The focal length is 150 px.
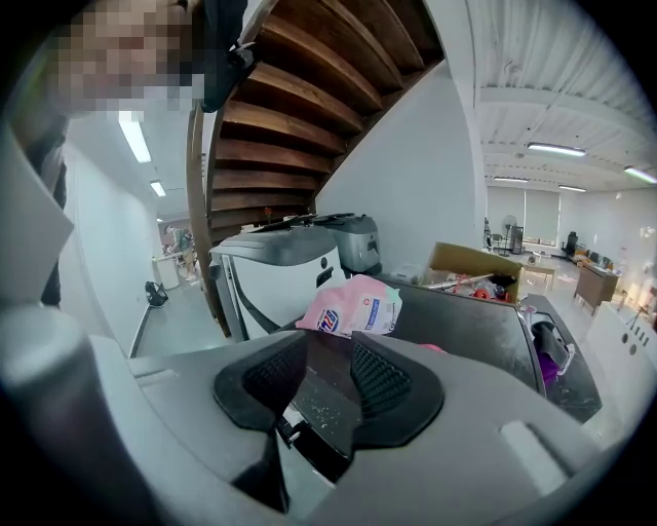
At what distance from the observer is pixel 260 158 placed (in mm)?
1022

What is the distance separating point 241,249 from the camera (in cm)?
58.1

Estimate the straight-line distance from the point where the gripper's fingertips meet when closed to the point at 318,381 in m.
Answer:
0.22

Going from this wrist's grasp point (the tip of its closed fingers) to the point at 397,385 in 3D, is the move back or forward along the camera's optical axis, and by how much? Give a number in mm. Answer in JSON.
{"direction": "back", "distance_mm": 48}

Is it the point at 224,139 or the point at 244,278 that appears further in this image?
the point at 224,139

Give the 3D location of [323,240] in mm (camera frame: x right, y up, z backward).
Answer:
(-24, 76, -708)

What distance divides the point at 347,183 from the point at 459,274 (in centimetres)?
131.9

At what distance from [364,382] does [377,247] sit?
1308 millimetres

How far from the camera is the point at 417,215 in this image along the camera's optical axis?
4.045 feet

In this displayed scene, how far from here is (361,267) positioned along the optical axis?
3.824ft

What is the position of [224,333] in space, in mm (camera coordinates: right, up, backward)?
(-1161, -842, -1420)

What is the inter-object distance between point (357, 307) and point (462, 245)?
1356 mm

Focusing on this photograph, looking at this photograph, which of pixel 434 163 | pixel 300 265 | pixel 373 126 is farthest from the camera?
pixel 373 126

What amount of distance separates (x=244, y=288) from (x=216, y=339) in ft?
4.89

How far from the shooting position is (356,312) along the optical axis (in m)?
0.28

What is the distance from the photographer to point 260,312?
59.3 cm

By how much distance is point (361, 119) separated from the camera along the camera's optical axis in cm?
113.9

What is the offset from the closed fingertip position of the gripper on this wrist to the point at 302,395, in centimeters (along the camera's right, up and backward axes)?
(-4.0, -18.6, -10.8)

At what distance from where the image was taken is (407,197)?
1.24 metres

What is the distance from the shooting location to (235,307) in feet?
2.18

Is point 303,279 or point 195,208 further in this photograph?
point 195,208

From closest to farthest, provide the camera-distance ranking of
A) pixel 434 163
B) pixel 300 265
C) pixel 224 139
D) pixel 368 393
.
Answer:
pixel 368 393
pixel 300 265
pixel 224 139
pixel 434 163

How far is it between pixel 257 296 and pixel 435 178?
4.898ft

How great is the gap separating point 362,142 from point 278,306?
158.7 cm

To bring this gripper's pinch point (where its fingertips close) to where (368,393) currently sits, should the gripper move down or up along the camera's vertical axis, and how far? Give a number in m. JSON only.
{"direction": "down", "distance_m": 0.034}

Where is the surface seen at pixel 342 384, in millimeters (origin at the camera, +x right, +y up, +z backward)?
(23, -225, -227)

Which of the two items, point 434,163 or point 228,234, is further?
point 228,234
